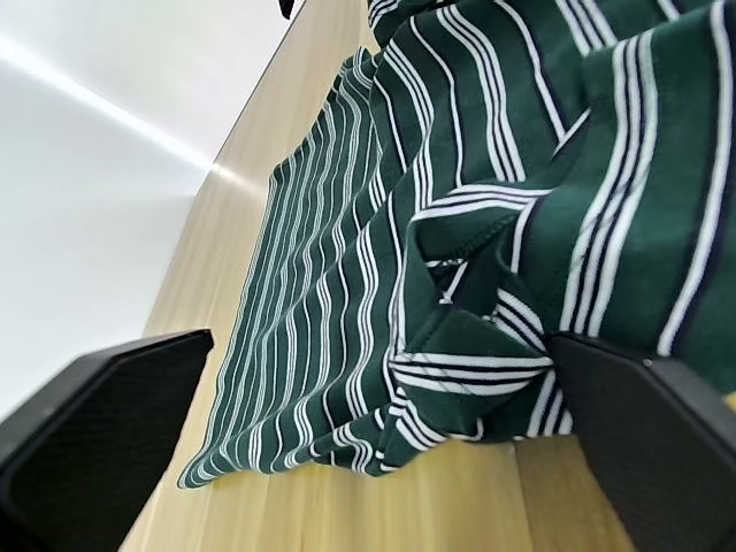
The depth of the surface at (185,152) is 86.4 centimeters.
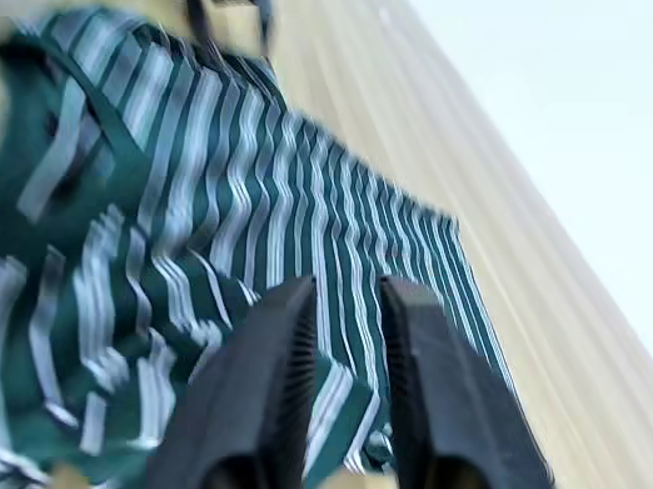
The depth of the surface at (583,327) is 54.4 centimeters.
